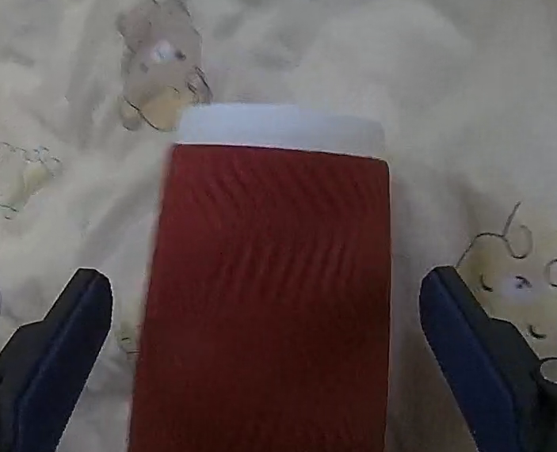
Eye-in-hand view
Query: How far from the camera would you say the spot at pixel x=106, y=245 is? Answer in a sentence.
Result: Along the camera's viewing axis, the spot at pixel x=106, y=245 is 0.213m out.
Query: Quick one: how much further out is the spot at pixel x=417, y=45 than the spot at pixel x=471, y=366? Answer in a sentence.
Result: The depth of the spot at pixel x=417, y=45 exceeds that of the spot at pixel x=471, y=366 by 0.048m.
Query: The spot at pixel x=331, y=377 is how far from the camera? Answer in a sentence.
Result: In camera coordinates, the spot at pixel x=331, y=377 has a depth of 0.113m.
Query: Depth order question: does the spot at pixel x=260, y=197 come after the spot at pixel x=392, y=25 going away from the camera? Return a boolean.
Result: false
